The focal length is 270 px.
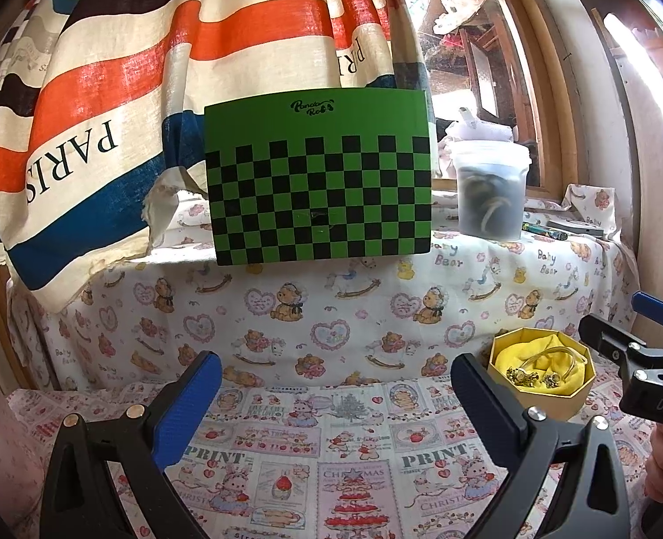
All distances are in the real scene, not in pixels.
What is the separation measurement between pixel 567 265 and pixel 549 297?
44 millimetres

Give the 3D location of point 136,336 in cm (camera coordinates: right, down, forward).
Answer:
(-22.3, 7.5, 24.6)

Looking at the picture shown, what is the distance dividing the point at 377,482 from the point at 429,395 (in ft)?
0.358

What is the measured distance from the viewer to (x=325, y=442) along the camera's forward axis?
187 mm

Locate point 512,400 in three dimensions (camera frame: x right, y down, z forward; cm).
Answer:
(5.7, 4.1, 6.4)

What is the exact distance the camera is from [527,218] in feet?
1.048

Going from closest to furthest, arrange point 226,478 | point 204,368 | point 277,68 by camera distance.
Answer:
point 204,368, point 226,478, point 277,68

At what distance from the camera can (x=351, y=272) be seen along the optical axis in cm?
23.1

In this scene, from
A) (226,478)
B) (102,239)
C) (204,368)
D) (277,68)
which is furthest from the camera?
(277,68)

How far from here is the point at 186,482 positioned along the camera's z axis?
13.3cm

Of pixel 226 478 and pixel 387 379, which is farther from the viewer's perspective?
pixel 387 379

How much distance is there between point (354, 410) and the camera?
0.734 feet

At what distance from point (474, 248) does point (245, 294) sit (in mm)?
214

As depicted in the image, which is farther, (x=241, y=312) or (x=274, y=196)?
(x=241, y=312)

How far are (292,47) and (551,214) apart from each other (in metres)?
0.438

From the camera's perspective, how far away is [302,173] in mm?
185

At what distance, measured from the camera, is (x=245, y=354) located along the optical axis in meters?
0.249

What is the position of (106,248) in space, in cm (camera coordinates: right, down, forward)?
(-24.6, -2.5, 22.2)

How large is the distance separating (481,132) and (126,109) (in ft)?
1.726

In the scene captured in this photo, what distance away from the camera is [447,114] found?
0.422 meters

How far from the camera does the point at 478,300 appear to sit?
0.792 feet

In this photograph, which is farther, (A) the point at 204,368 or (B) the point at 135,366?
(B) the point at 135,366

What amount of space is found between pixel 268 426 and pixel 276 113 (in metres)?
0.250
